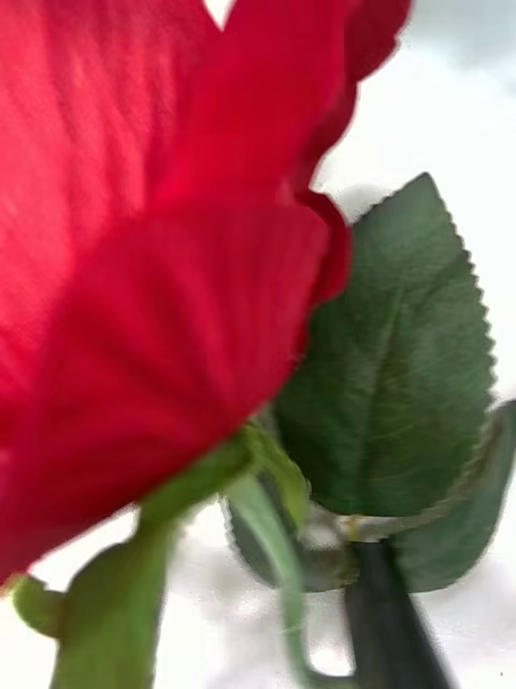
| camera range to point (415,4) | 0.09 m. |
